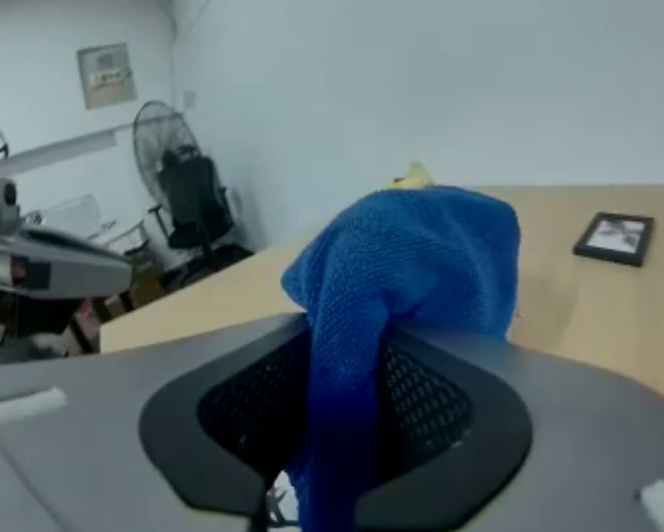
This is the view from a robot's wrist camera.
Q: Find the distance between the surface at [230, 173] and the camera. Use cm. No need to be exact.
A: 222 cm
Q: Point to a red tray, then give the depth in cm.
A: I can't tell, because I don't see any red tray.
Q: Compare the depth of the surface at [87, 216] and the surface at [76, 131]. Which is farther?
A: The surface at [76, 131]
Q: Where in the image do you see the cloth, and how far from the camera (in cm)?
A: [406, 266], 10 cm
